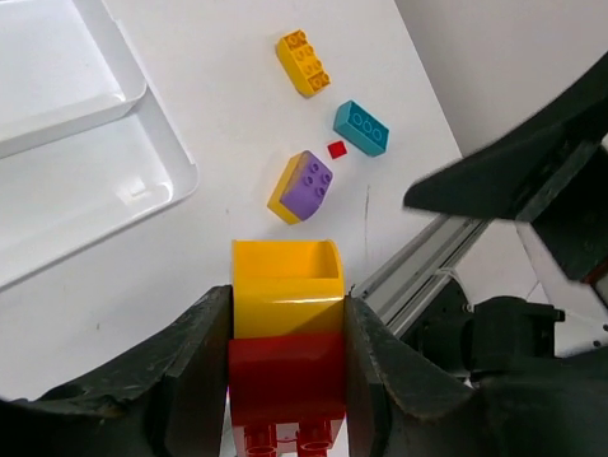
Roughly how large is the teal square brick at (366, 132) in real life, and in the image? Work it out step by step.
True size ≈ 6.8 cm
Opposite edges: (337, 111), (386, 146)
Apparent size = √((386 − 337)² + (146 − 111)²) = 60 px
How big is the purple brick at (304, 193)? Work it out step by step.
True size ≈ 5.5 cm
Opposite edges: (295, 214), (320, 161)
Apparent size = √((320 − 295)² + (214 − 161)²) = 59 px
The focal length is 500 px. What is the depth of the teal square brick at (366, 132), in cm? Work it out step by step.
Depth = focal length × true size ÷ apparent size = 500 × 6.8 ÷ 60 = 56.7 cm
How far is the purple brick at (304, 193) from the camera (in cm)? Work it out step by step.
Depth = focal length × true size ÷ apparent size = 500 × 5.5 ÷ 59 = 46.6 cm
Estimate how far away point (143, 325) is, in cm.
37.2
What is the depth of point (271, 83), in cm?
49.9
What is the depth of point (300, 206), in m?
0.456
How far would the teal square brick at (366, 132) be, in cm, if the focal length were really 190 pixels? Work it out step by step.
Depth = focal length × true size ÷ apparent size = 190 × 6.8 ÷ 60 = 21.5 cm
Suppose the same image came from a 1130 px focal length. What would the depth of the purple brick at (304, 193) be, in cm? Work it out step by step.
Depth = focal length × true size ÷ apparent size = 1130 × 5.5 ÷ 59 = 105.3 cm
